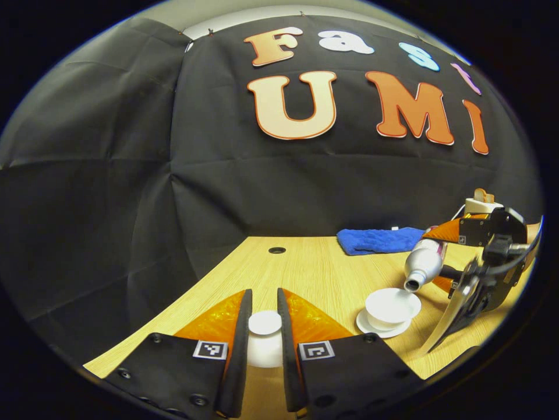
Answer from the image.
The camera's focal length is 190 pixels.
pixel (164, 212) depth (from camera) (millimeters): 552
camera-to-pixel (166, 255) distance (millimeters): 535
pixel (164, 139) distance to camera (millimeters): 541
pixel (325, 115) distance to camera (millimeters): 549
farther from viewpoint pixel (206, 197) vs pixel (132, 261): pixel (206, 197)
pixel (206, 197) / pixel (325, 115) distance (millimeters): 545
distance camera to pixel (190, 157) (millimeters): 613
